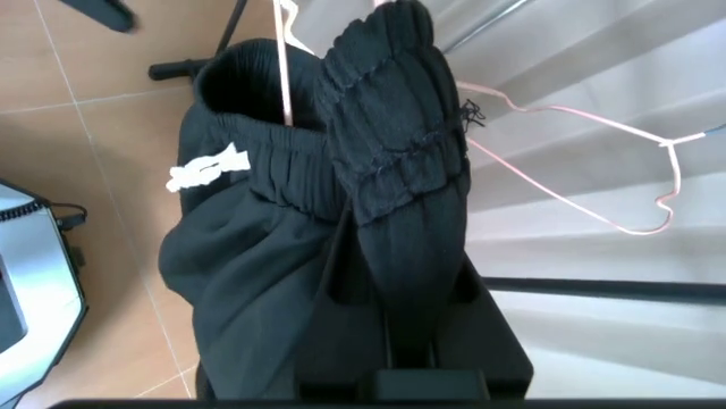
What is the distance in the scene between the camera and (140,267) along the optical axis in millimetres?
1004

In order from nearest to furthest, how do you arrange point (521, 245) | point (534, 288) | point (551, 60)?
1. point (534, 288)
2. point (551, 60)
3. point (521, 245)

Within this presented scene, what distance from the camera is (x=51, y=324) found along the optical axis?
717mm

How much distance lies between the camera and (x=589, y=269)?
30.57 inches

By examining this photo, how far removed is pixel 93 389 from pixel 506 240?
3.728ft

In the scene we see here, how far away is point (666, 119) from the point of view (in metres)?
0.587

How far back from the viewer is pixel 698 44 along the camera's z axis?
1.753ft

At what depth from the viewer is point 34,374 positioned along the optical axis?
70.8 centimetres

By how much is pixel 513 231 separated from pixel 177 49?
3.619 feet

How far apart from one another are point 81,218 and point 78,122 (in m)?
0.331

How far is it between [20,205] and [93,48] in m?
0.525

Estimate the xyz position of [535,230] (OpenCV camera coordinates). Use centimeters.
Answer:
(41.2, 5.7, 85.8)

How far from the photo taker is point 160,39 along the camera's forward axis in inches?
42.50

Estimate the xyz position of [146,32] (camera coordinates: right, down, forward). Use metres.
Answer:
(-0.636, -0.513, 1.065)

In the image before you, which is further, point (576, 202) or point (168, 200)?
point (168, 200)

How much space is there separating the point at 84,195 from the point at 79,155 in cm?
11.0

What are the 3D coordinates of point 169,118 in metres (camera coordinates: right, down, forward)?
(-0.573, -0.260, 1.081)

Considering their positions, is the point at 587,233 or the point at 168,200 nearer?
the point at 587,233

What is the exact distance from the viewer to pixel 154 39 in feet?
3.520

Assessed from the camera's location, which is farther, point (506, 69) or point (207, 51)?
point (207, 51)

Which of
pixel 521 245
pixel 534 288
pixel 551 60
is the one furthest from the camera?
pixel 521 245

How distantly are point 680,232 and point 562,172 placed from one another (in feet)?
0.734

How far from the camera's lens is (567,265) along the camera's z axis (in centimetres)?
81.2
